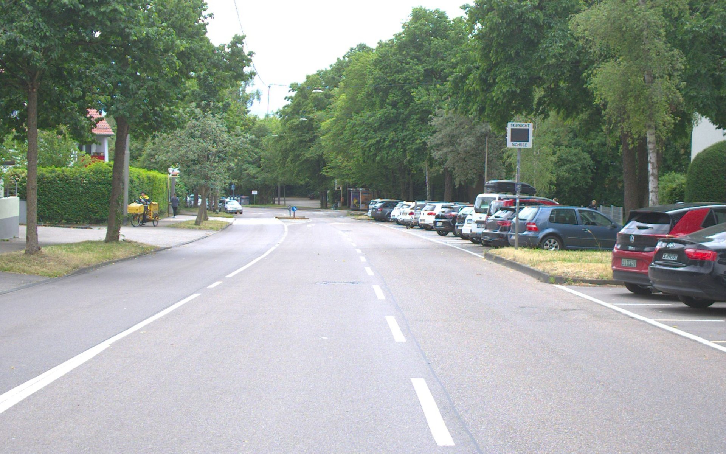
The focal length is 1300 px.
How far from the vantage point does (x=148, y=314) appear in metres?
17.4

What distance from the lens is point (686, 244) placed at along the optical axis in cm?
1784

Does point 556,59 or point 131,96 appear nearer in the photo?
point 131,96

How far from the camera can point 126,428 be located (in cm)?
878

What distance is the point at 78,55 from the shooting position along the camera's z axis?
28474 mm

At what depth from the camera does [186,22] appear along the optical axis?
33777 millimetres

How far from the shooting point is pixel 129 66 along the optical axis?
113 ft

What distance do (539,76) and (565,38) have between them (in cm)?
133

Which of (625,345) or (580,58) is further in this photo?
(580,58)

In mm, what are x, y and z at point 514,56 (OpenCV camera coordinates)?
(4526, -4851, 38052)

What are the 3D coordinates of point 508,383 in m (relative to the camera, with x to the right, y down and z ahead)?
(1.26, 1.36, 11.00)

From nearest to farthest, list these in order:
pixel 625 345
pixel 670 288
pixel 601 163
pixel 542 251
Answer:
pixel 625 345 < pixel 670 288 < pixel 542 251 < pixel 601 163

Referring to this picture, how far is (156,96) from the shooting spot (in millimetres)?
33768

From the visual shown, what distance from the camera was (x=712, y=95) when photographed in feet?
120

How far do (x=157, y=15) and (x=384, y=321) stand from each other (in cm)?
1430

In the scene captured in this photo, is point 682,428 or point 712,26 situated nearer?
point 682,428

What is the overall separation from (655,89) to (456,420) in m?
21.8

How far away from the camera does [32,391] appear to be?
10.6m

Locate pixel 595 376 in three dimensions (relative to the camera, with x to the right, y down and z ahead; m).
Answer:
(2.10, 1.37, 11.60)

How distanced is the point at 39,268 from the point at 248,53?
1214 centimetres

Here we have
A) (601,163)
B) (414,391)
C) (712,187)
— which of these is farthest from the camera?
(601,163)

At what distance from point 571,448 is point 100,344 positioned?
23.4 feet

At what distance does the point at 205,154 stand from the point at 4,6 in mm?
38528
